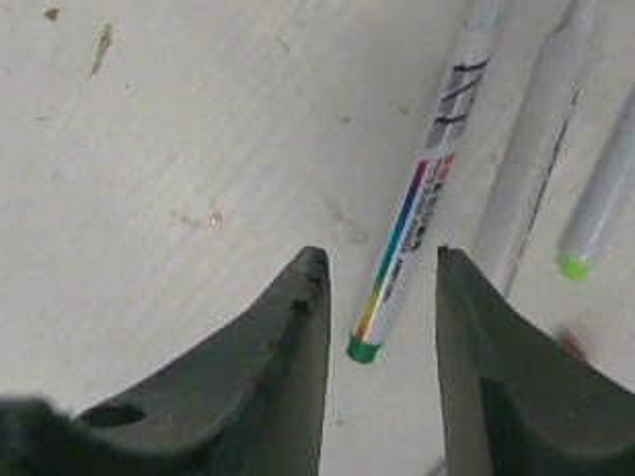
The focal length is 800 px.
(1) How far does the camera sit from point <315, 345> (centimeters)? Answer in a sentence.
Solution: The depth of point <315, 345> is 12.0 cm.
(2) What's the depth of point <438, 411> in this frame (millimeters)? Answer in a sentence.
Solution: The distance from the camera to point <438, 411> is 247 mm.
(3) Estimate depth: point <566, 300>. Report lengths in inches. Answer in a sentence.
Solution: The camera is separated from point <566, 300> by 9.1 in.
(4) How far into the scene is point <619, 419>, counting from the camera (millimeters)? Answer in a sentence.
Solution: The range from the camera to point <619, 419> is 72 mm.
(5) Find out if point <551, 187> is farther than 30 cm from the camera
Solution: no
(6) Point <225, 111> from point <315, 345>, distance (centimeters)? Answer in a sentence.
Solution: As the crow flies, point <225, 111> to point <315, 345> is 12.2 cm.
